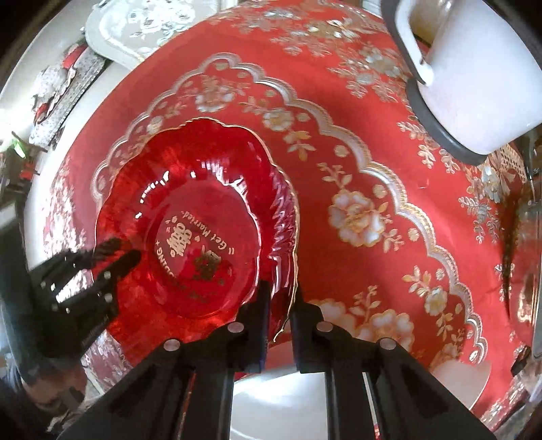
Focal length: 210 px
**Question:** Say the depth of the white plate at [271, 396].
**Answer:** 16.3cm

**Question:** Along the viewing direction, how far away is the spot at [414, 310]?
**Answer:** 15.6cm

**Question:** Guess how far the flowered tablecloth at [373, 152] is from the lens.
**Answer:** 17.3cm

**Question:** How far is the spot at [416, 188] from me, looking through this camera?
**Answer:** 16.5cm

